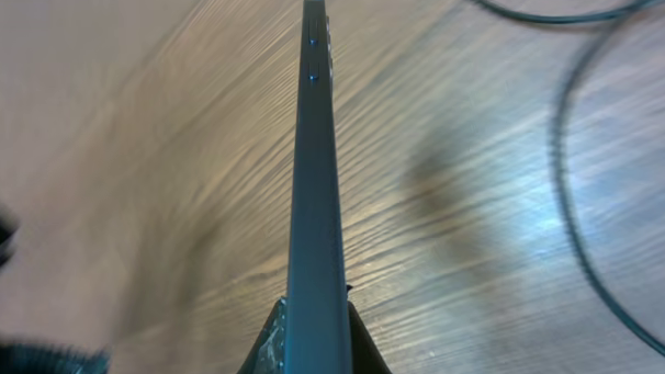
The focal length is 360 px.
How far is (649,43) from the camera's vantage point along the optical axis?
0.216m

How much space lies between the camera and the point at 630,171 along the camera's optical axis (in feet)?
0.685

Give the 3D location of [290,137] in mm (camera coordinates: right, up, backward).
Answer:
(-41, 48, -347)

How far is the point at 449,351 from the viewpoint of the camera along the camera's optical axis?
23.9 centimetres

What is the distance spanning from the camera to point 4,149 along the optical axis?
58.0cm

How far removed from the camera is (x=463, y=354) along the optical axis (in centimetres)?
23.5

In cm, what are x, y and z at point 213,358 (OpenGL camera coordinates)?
(-11.7, -16.8, -34.5)

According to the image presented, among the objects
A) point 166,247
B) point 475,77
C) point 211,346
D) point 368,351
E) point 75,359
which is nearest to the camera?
point 368,351

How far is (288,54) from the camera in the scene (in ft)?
1.216

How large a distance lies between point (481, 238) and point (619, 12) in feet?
0.545

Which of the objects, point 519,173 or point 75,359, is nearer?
point 75,359

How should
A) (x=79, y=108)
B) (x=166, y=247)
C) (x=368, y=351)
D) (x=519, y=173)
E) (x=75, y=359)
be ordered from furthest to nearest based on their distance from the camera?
(x=79, y=108)
(x=166, y=247)
(x=519, y=173)
(x=75, y=359)
(x=368, y=351)

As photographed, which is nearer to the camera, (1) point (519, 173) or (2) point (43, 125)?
(1) point (519, 173)

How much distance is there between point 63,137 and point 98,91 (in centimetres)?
12.8

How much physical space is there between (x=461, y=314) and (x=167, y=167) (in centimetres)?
37.5

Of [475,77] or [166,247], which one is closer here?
[475,77]

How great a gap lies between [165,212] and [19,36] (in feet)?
0.976

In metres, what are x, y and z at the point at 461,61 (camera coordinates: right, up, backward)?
(0.098, 0.096, -0.273)

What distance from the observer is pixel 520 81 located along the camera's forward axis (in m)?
0.248

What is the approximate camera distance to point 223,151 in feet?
1.293

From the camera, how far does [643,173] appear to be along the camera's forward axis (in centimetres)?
20.5

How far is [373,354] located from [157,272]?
41.6 centimetres

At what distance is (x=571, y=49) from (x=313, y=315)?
262mm
